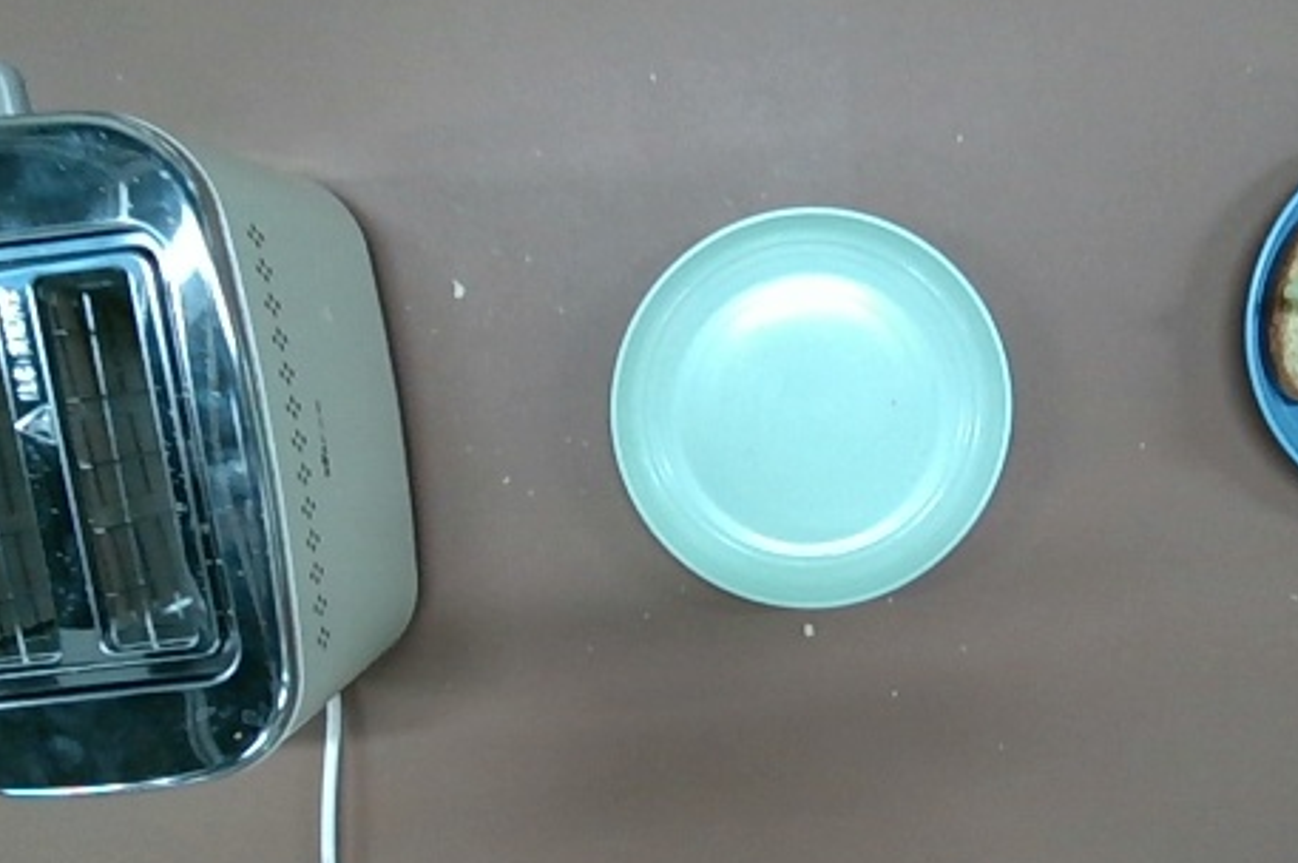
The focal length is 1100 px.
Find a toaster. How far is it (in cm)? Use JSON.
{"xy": [103, 353], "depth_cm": 40.1}
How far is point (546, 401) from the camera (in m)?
0.571
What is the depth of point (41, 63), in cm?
54.7
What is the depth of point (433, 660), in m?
0.592
